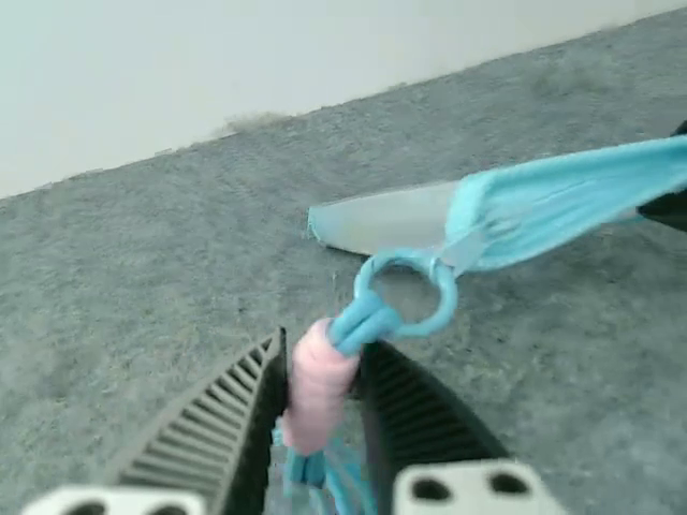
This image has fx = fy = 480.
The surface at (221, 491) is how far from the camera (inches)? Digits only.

3.0

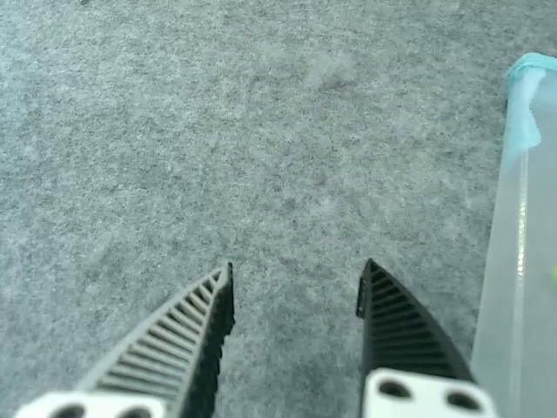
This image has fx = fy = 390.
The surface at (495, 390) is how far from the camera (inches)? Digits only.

6.0

